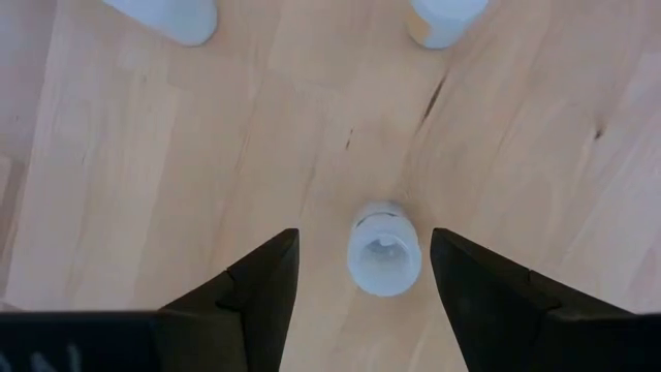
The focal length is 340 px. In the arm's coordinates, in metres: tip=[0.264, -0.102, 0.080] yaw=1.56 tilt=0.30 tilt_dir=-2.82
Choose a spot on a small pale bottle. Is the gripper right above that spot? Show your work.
Small pale bottle: at (384, 249)
Going straight down, the gripper lands at: (365, 228)
Offset right in the picture ≈ 0.008 m
Offset up in the picture ≈ -0.008 m
Picture right, in the arm's axes = (cos(yaw), sin(yaw)) = (cos(1.56), sin(1.56)) = (0.011, 1.000)
Picture up, in the arm's axes = (-sin(yaw), cos(yaw)) = (-1.000, 0.011)
Move = offset right × picture right + offset up × picture up = 0.008 × (0.011, 1.000) + (-0.008) × (-1.000, 0.011) = (0.008, 0.008) m
New position = tip + move = (0.264, -0.102) + (0.008, 0.008) = (0.272, -0.094) m
Length of the move = √(0.008² + 0.008²) = 0.011 m
Lined up (within 0.02 m)? 0.011 < 0.02, so yes
